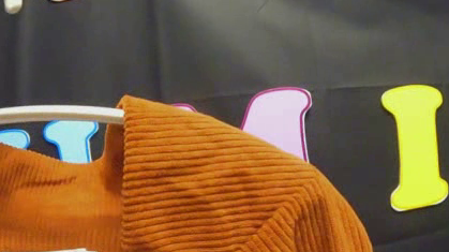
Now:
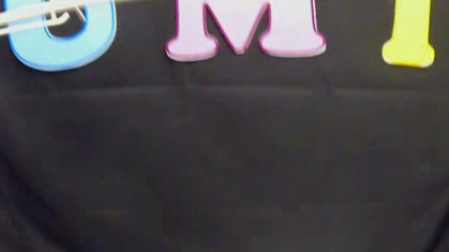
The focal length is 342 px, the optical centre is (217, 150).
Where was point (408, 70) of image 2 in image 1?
[422, 211]
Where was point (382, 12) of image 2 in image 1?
[386, 158]
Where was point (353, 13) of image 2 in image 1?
[354, 167]
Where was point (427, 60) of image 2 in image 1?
[440, 196]
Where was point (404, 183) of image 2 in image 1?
out of view
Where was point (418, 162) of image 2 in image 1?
out of view
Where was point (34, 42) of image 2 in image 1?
hidden
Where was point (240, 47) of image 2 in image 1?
hidden
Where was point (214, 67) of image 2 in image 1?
hidden
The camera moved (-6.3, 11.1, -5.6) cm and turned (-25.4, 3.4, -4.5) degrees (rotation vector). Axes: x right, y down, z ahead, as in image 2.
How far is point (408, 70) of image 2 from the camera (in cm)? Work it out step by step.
Match in image 1: (422, 211)
Lens distortion: too large to triangulate
Depth by eye ≈ 75.3 cm
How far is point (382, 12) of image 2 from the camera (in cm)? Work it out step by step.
Match in image 1: (386, 158)
Lens distortion: too large to triangulate
Depth by eye ≈ 68.2 cm
